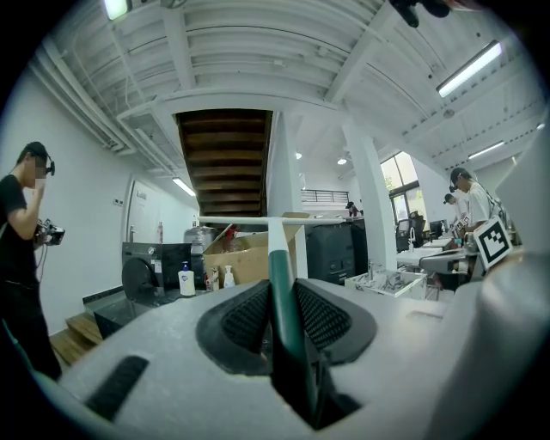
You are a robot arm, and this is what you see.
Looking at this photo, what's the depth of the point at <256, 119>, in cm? Approx. 146 cm.
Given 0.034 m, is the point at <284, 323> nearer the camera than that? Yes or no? No.
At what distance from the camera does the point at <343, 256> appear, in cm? Approx. 125 cm.
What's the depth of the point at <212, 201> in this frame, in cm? Approx. 231 cm.
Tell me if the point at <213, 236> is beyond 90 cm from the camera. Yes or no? Yes.
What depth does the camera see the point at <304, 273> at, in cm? Approx. 107 cm.
